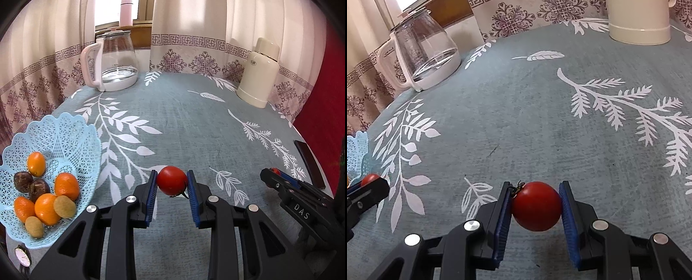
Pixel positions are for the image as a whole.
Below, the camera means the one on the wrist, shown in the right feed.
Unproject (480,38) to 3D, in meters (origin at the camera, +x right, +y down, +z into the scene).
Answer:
(-0.133, -0.331, 0.596)

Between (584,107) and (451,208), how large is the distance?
167 millimetres

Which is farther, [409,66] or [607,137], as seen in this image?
[409,66]

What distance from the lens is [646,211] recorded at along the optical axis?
10.9 centimetres

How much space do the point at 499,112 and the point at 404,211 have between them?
166mm

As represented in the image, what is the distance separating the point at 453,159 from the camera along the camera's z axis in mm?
221

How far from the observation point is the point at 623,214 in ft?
0.379

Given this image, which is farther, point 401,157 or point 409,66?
point 409,66

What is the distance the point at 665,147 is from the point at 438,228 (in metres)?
0.210

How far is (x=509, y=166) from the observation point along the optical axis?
0.184m

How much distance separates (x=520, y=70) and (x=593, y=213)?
27.4 cm

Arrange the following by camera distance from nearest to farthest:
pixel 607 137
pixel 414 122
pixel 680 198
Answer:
pixel 680 198
pixel 607 137
pixel 414 122

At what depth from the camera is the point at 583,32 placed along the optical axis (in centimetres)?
37.0

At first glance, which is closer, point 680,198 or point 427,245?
point 427,245

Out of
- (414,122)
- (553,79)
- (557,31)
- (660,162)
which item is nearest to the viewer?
(660,162)

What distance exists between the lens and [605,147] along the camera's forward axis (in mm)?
159

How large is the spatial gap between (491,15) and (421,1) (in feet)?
1.325

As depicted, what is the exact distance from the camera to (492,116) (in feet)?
0.826

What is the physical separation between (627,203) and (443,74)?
1.532 feet

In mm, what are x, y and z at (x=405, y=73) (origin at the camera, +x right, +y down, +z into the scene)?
(-289, -162, 426)

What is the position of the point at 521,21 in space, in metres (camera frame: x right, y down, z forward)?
(0.000, -0.347, 0.523)

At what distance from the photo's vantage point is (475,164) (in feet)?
0.663

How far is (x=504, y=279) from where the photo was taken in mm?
113
